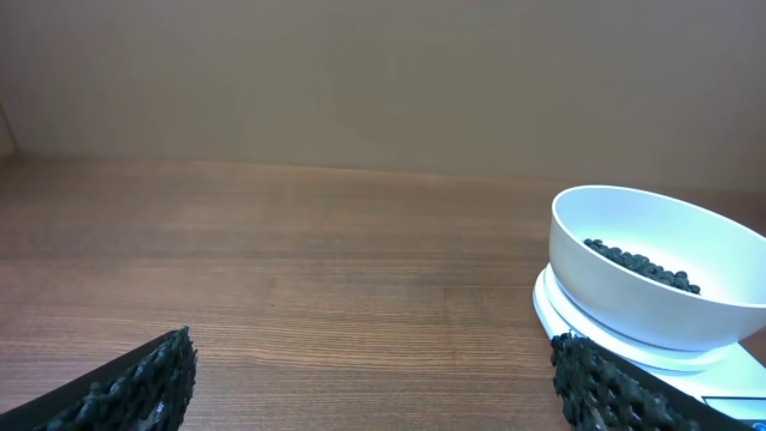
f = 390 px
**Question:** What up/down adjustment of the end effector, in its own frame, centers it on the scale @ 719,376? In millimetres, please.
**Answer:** 157 millimetres down.

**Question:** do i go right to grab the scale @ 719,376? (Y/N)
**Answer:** Y.

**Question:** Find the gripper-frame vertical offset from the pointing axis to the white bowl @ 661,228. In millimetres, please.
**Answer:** 98 millimetres down.

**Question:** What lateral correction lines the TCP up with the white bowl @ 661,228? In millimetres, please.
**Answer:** 263 millimetres right.

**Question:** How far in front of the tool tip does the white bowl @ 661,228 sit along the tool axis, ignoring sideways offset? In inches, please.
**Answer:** 10.0 inches.

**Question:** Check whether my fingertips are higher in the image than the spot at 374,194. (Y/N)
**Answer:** N.

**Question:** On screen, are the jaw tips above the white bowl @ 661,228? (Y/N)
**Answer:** N.

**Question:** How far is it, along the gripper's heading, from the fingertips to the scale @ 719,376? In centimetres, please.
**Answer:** 13.2 centimetres.

